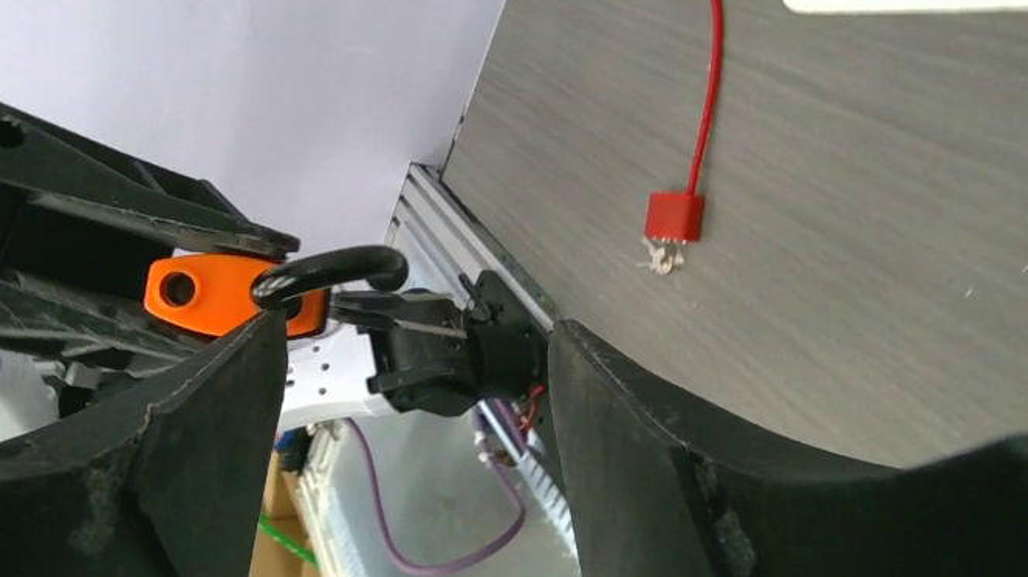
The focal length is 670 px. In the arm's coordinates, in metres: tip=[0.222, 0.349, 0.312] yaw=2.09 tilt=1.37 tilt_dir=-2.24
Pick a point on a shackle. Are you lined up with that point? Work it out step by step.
Shackle: at (330, 273)
Where the gripper would land if lowered straight down: (1016, 377)
Offset right in the image ≈ -0.017 m
Offset up in the image ≈ 0.016 m
Image right, in the arm's axes = (cos(yaw), sin(yaw)) = (cos(2.09), sin(2.09)) = (-0.496, 0.868)
Image up, in the arm's axes = (-sin(yaw), cos(yaw)) = (-0.868, -0.496)
Move = offset right × image right + offset up × image up = -0.017 × (-0.496, 0.868) + 0.016 × (-0.868, -0.496) = (-0.005, -0.023) m
New position = tip + move = (0.222, 0.349) + (-0.005, -0.023) = (0.217, 0.326) m
Distance to move = √((-0.005)² + (-0.023)²) = 0.024 m
Lined up (within 0.02 m)? 0.024 ≥ 0.02, so no
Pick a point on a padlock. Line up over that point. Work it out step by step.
Padlock: at (215, 296)
Where the gripper would land if lowered straight down: (1016, 377)
Offset right in the image ≈ -0.036 m
Offset up in the image ≈ 0.010 m
Image right, in the arm's axes = (cos(yaw), sin(yaw)) = (cos(2.09), sin(2.09)) = (-0.496, 0.868)
Image up, in the arm's axes = (-sin(yaw), cos(yaw)) = (-0.868, -0.496)
Move = offset right × image right + offset up × image up = -0.036 × (-0.496, 0.868) + 0.010 × (-0.868, -0.496) = (0.009, -0.036) m
New position = tip + move = (0.222, 0.349) + (0.009, -0.036) = (0.231, 0.313) m
Distance to move = √(0.009² + (-0.036)²) = 0.037 m
Already lined up (within 0.02 m)? 0.037 ≥ 0.02, so no
